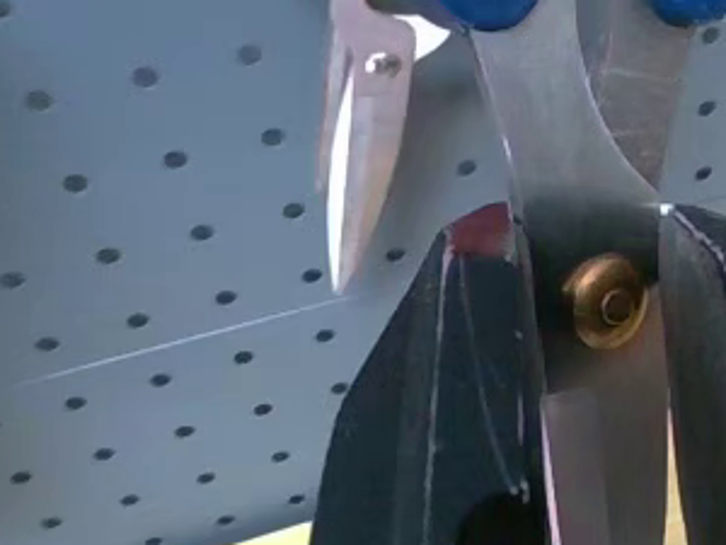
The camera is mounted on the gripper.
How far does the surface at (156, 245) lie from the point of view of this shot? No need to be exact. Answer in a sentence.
It's roughly 26 centimeters from the lens.
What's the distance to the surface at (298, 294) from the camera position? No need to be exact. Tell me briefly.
28 centimeters, roughly.
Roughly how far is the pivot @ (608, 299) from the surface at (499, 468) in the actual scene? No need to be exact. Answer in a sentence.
I get 4 centimeters.
